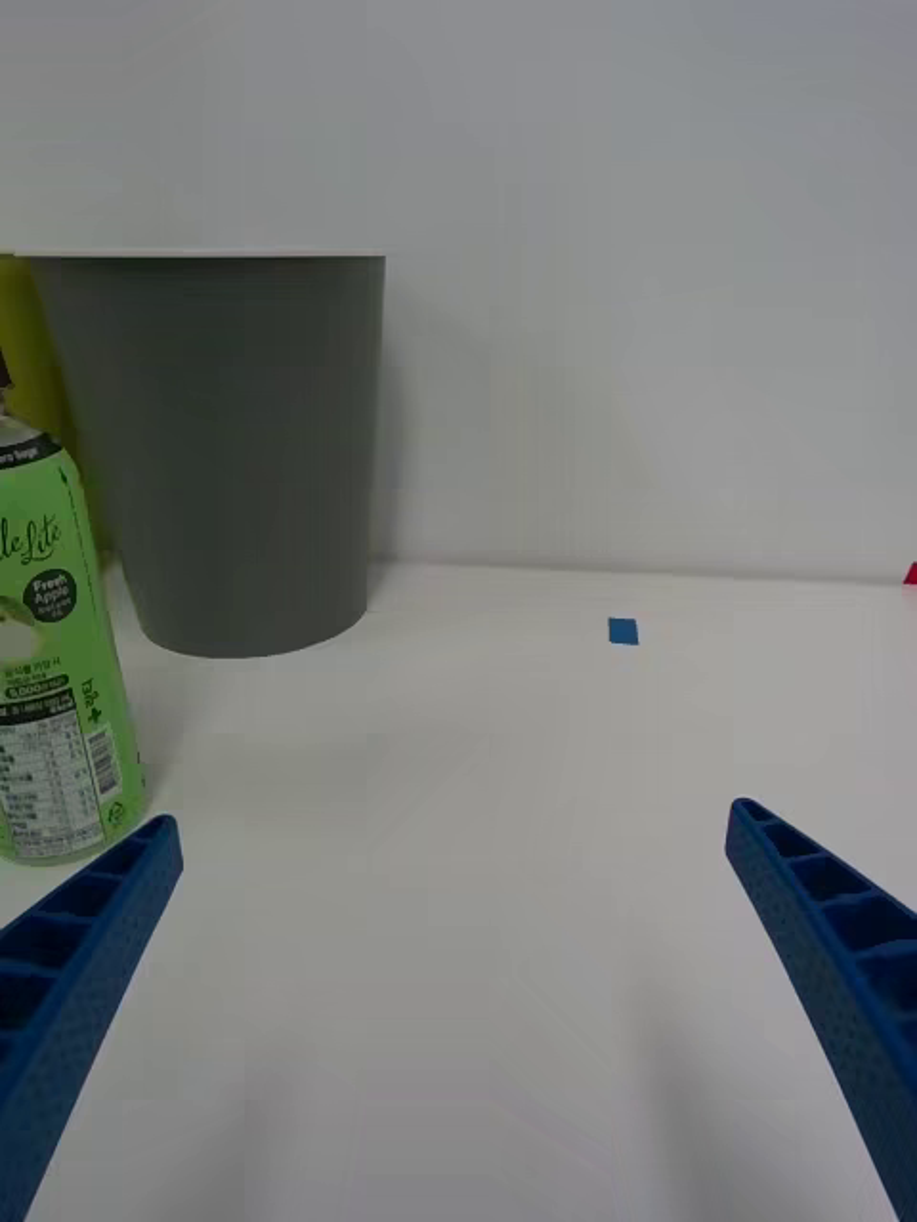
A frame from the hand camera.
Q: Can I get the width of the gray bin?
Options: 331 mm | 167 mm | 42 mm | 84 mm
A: 167 mm
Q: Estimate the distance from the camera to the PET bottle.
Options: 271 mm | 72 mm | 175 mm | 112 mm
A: 271 mm
